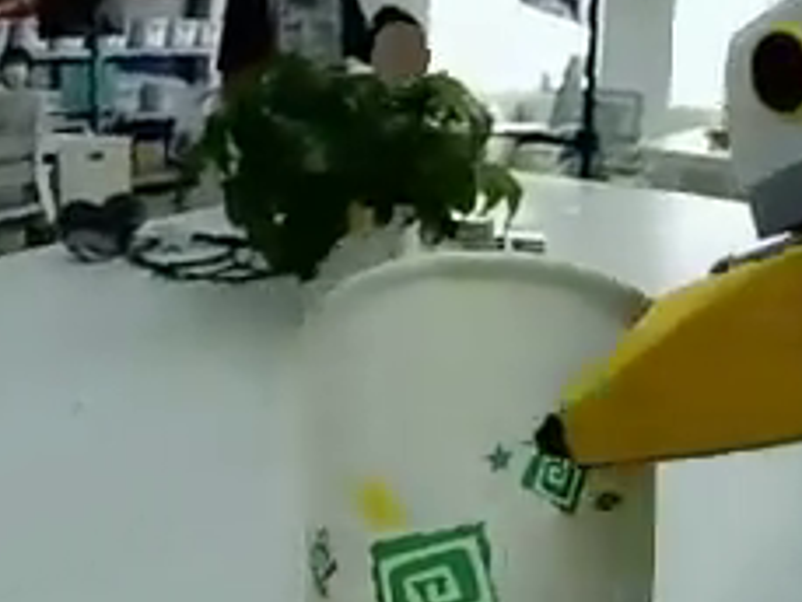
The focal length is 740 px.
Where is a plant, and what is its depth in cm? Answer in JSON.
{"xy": [320, 145], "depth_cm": 74.7}
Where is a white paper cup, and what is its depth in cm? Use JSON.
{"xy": [474, 565], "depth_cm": 9.0}
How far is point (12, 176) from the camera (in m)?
2.574
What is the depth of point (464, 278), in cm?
10.5
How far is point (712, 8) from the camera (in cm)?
514.8
